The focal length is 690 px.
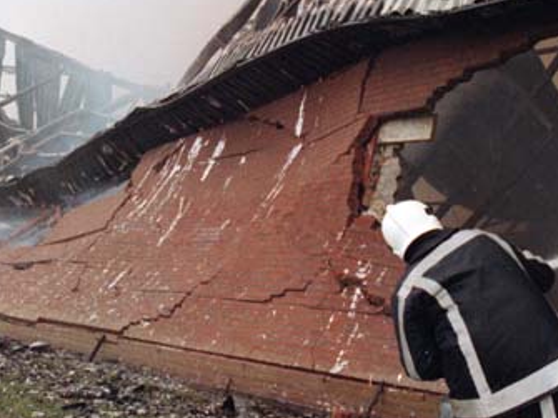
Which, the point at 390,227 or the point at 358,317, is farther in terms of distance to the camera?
the point at 358,317

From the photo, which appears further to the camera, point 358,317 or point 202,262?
point 202,262

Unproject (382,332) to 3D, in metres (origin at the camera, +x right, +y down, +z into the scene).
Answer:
(0.83, 0.98, 5.44)

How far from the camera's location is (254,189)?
25.8 ft

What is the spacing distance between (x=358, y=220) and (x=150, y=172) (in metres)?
5.13

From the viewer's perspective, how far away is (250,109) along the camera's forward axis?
28.2ft

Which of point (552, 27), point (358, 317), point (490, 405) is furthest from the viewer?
point (358, 317)

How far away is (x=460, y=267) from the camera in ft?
8.99

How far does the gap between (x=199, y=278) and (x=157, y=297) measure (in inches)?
28.6

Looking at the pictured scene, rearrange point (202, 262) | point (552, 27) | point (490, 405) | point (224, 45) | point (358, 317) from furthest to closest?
point (224, 45) → point (202, 262) → point (358, 317) → point (552, 27) → point (490, 405)

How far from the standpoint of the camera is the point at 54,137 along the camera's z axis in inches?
735

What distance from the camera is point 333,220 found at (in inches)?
247

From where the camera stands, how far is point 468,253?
2.77 metres

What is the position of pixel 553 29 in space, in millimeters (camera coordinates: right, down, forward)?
(1954, -1276, 4784)

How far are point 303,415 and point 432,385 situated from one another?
122cm

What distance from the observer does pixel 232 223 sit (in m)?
7.92

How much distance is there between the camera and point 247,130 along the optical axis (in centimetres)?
858

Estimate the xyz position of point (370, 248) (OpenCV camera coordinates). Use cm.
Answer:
(79, 34, 587)

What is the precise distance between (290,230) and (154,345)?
7.16 ft

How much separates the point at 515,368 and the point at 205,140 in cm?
732

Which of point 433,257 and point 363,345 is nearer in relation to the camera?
point 433,257

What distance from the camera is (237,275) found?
7297 mm

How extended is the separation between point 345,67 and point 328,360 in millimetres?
2929
